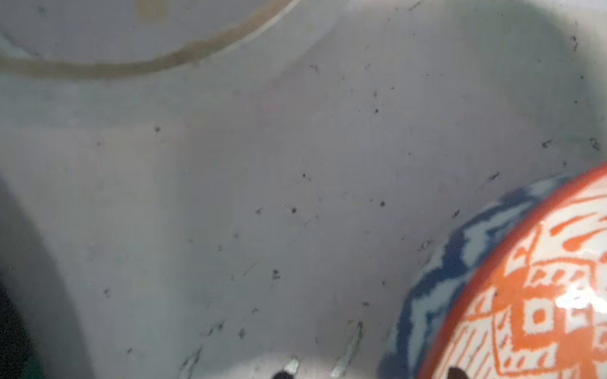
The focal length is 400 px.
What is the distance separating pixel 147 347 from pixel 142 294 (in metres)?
0.013

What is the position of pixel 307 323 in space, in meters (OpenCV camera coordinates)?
(0.002, 0.034, 0.115)

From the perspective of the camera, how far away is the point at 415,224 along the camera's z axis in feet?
0.386

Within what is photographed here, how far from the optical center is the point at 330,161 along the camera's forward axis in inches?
4.37

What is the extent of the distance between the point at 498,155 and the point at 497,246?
71 millimetres

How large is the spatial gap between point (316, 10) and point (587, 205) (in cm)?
8.6

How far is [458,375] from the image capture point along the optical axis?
89mm

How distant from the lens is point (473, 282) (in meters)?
0.059

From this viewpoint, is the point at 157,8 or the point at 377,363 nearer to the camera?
the point at 157,8

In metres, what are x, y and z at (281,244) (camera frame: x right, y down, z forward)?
(-0.005, 0.014, 0.112)

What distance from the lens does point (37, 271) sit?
0.338ft

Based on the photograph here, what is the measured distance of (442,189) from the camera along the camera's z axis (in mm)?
118

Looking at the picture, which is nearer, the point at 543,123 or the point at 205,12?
the point at 205,12

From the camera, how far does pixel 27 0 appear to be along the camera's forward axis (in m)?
0.095

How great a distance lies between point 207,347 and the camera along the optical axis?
112 millimetres

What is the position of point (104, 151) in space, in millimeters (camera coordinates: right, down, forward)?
(-45, -9, 102)

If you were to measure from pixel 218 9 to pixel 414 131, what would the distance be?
2.41 inches

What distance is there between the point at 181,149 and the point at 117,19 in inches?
1.23

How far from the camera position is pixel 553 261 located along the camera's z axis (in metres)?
0.112

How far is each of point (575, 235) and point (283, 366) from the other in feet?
0.295
